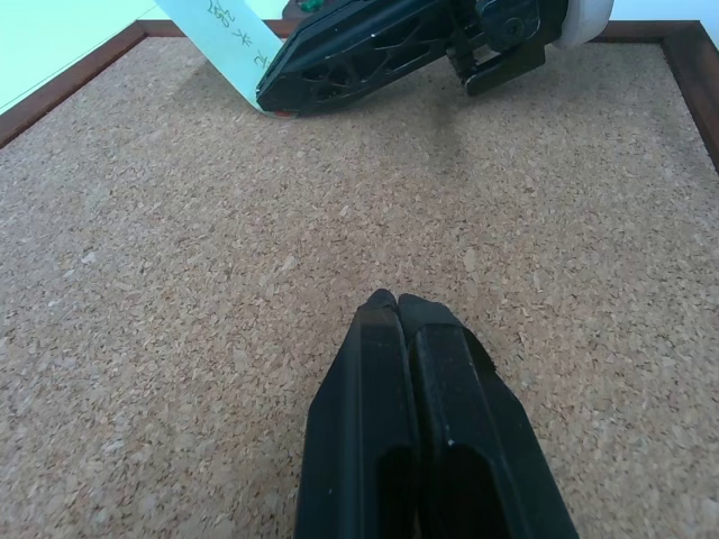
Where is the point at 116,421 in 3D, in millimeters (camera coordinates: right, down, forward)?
(-54, 32, 96)

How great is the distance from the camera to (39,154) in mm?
171

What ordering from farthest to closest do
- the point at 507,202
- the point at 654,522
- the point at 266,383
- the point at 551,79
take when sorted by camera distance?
the point at 551,79 > the point at 507,202 > the point at 266,383 > the point at 654,522

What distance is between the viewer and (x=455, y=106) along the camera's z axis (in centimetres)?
16.9

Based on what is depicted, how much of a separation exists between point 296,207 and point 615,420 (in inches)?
3.96

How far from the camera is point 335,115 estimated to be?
0.172 meters

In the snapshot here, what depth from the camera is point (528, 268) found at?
115mm

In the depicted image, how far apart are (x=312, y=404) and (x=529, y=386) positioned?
49mm

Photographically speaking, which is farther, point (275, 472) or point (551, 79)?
point (551, 79)

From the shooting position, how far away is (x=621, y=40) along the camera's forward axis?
19.4 centimetres

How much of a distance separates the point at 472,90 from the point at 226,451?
5.55 inches

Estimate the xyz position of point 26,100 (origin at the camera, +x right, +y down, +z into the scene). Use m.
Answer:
(-0.153, -0.080, 0.198)

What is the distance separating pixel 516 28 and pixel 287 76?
79mm

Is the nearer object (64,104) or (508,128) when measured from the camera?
(508,128)

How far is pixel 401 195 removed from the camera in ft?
0.451

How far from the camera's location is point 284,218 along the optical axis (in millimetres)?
135

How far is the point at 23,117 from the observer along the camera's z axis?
188 millimetres

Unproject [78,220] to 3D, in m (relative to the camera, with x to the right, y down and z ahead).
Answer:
(-0.092, -0.018, 0.142)

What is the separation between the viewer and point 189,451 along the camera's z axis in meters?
0.090

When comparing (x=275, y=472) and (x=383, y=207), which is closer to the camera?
(x=275, y=472)

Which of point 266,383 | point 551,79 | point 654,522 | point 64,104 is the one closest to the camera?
point 654,522

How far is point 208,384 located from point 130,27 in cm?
24.5

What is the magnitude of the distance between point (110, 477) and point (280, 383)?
38mm
